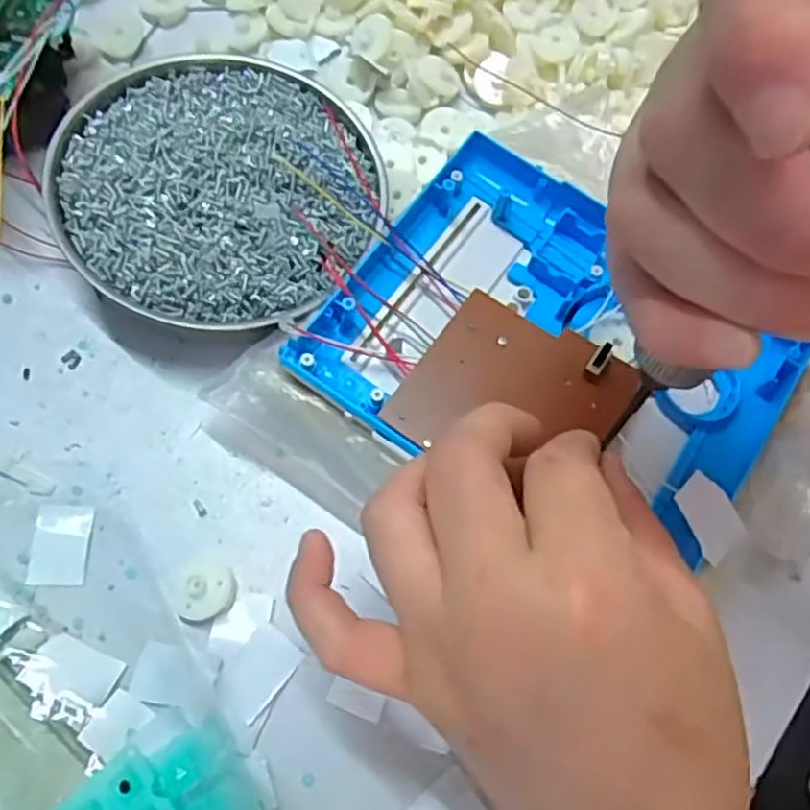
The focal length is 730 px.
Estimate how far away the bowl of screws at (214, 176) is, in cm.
31.1
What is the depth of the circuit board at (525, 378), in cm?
27.2
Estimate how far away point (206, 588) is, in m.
0.27
